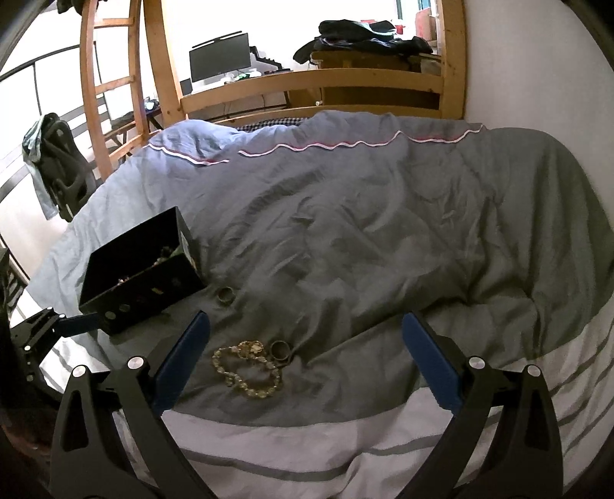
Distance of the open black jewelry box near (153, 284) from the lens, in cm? about 22.8 cm
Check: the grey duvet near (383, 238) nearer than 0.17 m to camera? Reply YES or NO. NO
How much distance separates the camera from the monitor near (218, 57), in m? about 1.315 m
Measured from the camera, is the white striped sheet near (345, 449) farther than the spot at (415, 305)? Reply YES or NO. NO
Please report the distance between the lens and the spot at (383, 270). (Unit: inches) about 9.4 in
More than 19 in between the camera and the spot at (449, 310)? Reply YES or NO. NO
